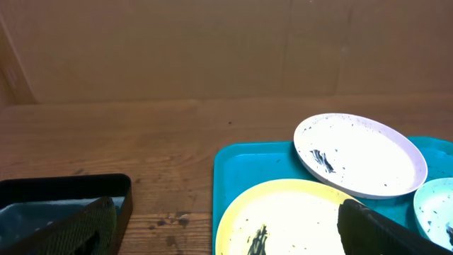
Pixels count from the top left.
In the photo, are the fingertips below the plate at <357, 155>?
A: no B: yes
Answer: B
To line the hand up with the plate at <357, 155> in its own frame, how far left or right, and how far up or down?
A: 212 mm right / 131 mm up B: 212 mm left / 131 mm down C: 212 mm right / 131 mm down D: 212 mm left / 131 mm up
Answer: C
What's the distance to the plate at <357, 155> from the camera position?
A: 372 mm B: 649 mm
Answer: A
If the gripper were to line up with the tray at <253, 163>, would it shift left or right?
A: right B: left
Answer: A
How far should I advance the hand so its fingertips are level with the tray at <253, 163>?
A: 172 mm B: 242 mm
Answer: B
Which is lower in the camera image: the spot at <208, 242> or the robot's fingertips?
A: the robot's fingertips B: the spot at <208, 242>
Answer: B
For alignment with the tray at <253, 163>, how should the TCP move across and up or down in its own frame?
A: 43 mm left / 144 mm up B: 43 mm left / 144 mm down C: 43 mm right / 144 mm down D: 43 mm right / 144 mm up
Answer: C
